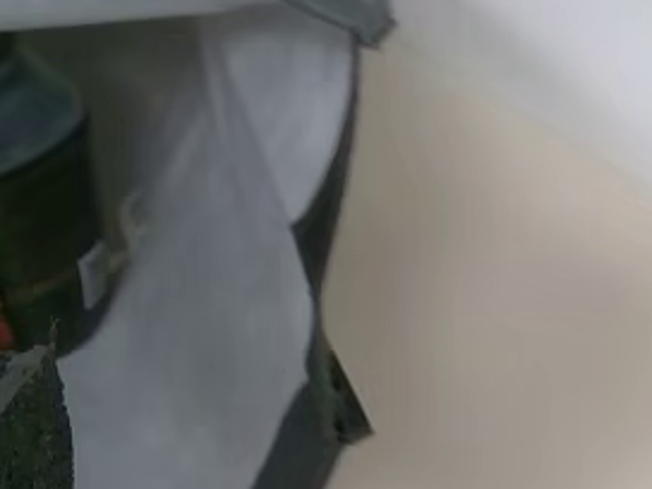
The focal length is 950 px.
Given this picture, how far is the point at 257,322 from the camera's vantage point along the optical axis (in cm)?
31.5

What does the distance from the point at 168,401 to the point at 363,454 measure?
84 millimetres

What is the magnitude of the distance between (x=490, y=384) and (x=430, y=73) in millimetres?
197

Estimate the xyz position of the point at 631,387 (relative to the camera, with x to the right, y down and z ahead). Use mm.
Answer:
(143, 67, 424)

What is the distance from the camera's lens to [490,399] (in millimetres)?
418

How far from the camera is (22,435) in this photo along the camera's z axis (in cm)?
10.8

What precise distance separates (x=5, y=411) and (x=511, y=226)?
0.394 m

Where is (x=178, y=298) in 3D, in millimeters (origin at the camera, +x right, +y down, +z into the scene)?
(-58, 22, 393)

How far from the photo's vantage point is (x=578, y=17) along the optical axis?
461mm

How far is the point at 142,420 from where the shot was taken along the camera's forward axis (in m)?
0.394

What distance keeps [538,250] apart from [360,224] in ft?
0.295

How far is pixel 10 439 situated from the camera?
10.5 cm

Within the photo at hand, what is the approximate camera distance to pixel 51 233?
0.364 metres

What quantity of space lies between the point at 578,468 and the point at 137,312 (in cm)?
20.2

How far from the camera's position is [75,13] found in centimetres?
24.1

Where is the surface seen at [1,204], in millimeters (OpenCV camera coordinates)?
(-109, -13, 340)

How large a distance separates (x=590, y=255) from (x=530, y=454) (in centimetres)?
11.7

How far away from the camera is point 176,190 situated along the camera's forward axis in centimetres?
41.8
